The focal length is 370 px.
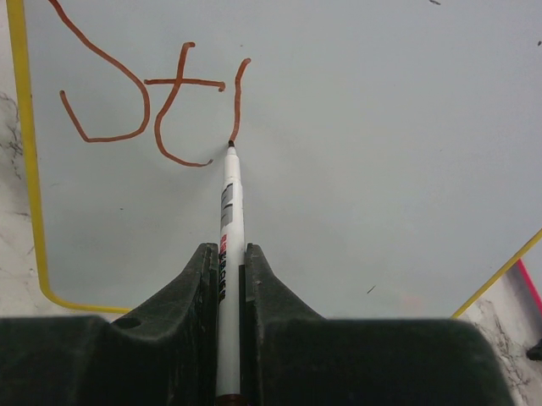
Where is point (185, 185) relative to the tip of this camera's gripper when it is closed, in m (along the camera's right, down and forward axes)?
(-0.035, -0.030, 0.063)

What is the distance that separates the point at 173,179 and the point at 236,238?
8.1 cm

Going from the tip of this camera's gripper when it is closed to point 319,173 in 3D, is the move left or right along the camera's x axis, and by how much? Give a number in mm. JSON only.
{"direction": "right", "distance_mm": 43}

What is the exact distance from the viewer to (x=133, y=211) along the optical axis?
21.7 centimetres

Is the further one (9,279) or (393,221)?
(9,279)

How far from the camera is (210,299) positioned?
101 mm

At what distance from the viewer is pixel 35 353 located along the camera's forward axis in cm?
3.0

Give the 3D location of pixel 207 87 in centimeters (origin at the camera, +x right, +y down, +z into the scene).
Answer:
(-3.1, -5.6, 17.6)

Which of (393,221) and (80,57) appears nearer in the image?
(80,57)

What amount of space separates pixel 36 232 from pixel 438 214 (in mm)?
260

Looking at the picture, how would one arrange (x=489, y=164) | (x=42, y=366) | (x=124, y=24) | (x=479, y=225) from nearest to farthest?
1. (x=42, y=366)
2. (x=124, y=24)
3. (x=489, y=164)
4. (x=479, y=225)

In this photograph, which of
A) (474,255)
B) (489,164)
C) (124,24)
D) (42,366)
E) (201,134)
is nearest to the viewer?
(42,366)

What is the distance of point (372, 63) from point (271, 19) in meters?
0.054

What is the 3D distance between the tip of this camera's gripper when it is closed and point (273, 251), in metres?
0.111

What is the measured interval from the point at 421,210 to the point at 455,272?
0.280 ft

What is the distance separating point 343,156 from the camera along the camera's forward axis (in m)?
0.213

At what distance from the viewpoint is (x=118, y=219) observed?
0.719 ft

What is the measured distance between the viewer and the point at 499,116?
211 millimetres

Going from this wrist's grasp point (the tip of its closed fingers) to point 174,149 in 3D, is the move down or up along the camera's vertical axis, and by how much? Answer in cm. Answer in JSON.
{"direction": "up", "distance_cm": 4.9}

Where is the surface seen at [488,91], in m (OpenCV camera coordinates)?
(0.114, -0.059, 0.200)

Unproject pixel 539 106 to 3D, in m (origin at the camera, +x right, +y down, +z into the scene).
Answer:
(0.147, -0.053, 0.211)

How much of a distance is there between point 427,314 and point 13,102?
0.412 meters

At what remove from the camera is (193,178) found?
0.686 feet

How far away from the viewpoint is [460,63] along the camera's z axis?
0.615ft

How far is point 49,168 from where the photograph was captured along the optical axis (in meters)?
0.190

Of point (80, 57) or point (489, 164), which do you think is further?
point (489, 164)
